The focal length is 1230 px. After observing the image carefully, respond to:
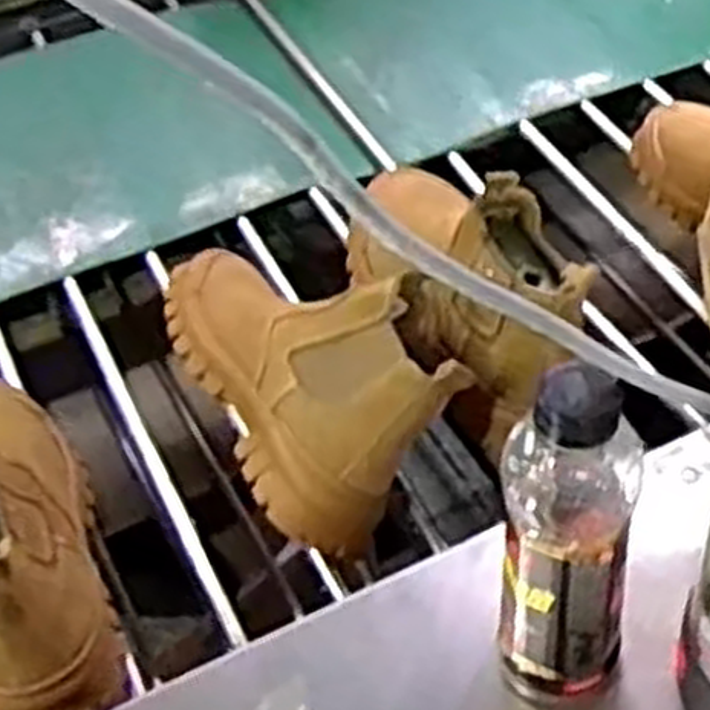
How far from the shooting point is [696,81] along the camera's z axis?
118.0 centimetres

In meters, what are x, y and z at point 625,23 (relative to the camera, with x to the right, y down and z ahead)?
(0.298, -0.364, 1.343)

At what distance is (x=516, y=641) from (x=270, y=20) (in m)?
0.828

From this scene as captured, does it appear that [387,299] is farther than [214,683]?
Yes

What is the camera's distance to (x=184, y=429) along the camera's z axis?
1295mm

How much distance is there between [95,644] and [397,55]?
759 millimetres

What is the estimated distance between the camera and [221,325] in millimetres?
911

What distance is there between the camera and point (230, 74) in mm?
379

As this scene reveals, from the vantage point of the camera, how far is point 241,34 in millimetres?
1301

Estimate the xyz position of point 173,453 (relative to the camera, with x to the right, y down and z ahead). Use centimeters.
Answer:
(-18.5, 10.3, 128.4)

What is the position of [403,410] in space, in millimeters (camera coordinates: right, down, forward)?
(32, 36, 792)

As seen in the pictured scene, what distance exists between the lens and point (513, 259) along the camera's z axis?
0.794m

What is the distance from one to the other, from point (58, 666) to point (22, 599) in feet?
0.182

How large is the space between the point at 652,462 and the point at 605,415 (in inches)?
10.31

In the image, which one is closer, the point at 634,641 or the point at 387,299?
the point at 634,641

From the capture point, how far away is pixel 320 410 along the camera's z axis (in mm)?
804

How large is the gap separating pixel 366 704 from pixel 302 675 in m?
0.041

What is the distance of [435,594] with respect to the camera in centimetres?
73.2

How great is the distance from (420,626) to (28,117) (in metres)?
0.709

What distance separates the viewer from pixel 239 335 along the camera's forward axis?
91.8cm
